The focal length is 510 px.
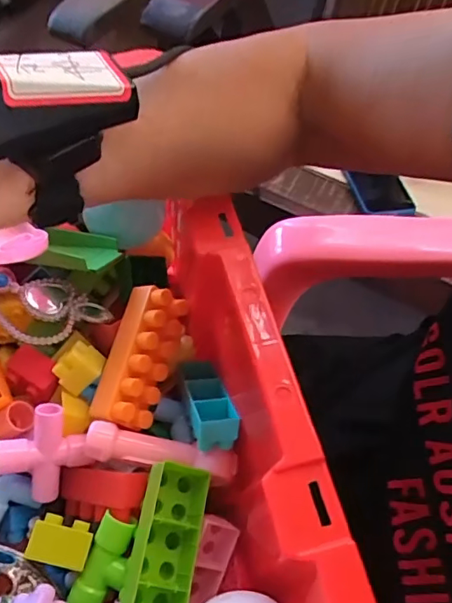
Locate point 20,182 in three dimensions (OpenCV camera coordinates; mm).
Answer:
(-95, -55, 232)

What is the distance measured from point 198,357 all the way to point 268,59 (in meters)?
0.188

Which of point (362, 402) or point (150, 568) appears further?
point (362, 402)

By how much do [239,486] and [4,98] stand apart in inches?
9.26

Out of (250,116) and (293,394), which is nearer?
(293,394)

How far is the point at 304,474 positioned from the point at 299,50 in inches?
8.70

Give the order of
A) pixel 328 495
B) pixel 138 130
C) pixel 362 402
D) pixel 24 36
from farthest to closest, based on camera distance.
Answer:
pixel 24 36 > pixel 362 402 > pixel 138 130 > pixel 328 495

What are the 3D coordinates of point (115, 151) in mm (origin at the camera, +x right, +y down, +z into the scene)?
(-54, -73, 248)

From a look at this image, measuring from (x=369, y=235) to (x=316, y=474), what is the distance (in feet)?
0.914

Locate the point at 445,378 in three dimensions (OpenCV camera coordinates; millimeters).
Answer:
(112, 40, 262)

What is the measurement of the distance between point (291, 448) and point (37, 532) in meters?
0.150

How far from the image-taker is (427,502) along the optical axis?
261 mm

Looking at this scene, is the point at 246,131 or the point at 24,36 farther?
the point at 24,36

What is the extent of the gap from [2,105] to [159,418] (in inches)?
8.10

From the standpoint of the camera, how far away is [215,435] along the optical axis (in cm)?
28.7

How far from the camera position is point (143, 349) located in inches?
12.04

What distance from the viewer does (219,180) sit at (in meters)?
0.279

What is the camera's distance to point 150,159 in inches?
10.35

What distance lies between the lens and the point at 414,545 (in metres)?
0.259

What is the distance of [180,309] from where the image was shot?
327 millimetres

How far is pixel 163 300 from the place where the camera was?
12.40 inches

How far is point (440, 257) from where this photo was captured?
1.408ft

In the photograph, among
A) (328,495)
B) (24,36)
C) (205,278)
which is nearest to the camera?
(328,495)
